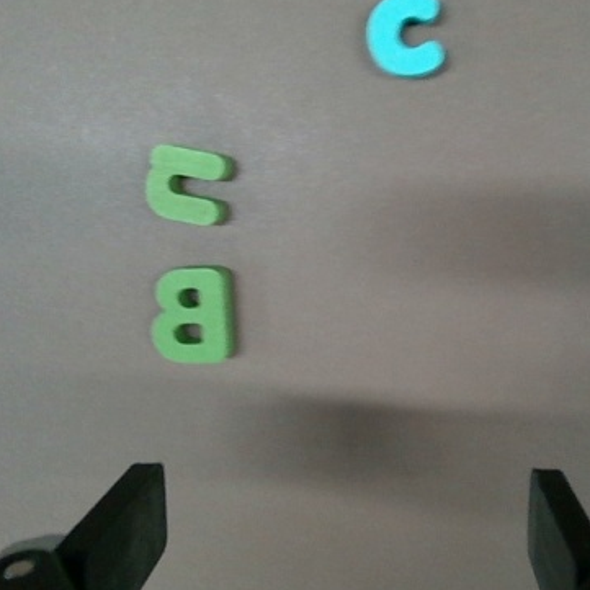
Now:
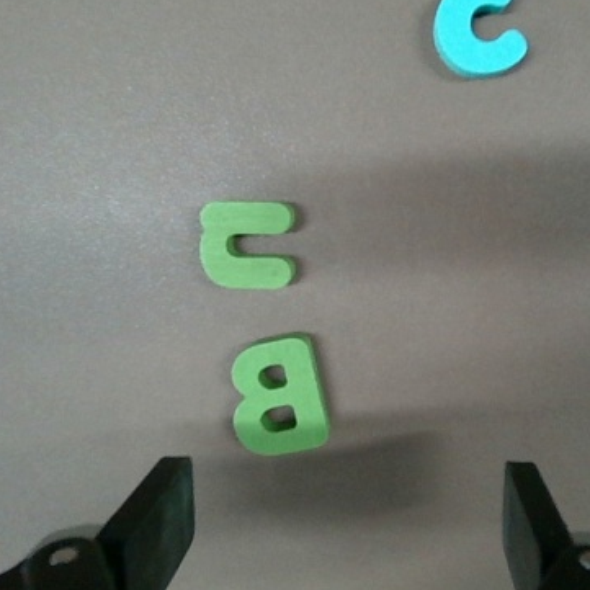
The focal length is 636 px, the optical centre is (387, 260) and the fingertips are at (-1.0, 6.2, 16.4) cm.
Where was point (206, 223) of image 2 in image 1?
[154, 161]
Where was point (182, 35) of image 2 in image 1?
[162, 0]
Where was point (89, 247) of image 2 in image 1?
[60, 165]
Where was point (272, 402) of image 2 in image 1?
[185, 319]
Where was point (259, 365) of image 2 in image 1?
[179, 286]
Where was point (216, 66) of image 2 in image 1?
[186, 31]
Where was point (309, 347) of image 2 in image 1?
[224, 279]
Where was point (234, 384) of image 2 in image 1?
[156, 298]
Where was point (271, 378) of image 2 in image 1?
[189, 299]
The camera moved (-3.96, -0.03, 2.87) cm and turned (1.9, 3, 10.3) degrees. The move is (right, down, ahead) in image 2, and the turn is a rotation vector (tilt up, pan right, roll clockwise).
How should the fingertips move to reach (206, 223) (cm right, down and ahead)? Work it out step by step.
Same point in image 1: (154, 161)
Lens distortion: small
With the camera's turn undone = (154, 161) rotated by (-1.9, -3, -10.3) degrees = (104, 227)
Parallax in x = 104 - 206 = -102 px
Pixels from centre = 104 - 387 = -283 px
Depth = (focal length × move right - pixels from centre × move ahead) / parallax = (636 × (-3.96) - (-283) × 2.87) / (-102) = (-2518.56 - (-812.21)) / (-102) = -1706.35 / (-102) = 16.7 cm
Right of the camera = (x - centre x) × depth / focal length = (206 - 387) × 16.7 / 636 = -4.8 cm
Down from the camera = (y - centre y) × depth / focal length = (223 - 260) × 16.7 / 636 = -1.0 cm
From the fingertips = (right, down, depth) - fingertips = (-4.8, -1.0, 16.7) - (-1.0, 6.2, 16.4) = (-3.8, -7.2, 0.3) cm
Between the fingers? no
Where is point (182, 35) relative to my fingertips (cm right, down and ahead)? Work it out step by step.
Same point in image 1: (162, 0)
Lens distortion: small
With the camera's turn undone = (162, 0) rotated by (-1.9, -3, -10.3) degrees = (85, 66)
Parallax in x = 85 - 182 = -97 px
Pixels from centre = 85 - 387 = -302 px
Depth = (focal length × move right - pixels from centre × move ahead) / parallax = (636 × (-3.96) - (-302) × 2.87) / (-97) = (-2518.56 - (-866.74)) / (-97) = -1651.82 / (-97) = 17.0 cm
Right of the camera = (x - centre x) × depth / focal length = (182 - 387) × 17.0 / 636 = -5.5 cm
Down from the camera = (y - centre y) × depth / focal length = (35 - 260) × 17.0 / 636 = -6.0 cm
From the fingertips = (right, down, depth) - fingertips = (-5.5, -6.0, 17.0) - (-1.0, 6.2, 16.4) = (-4.5, -12.2, 0.6) cm
Between the fingers? no
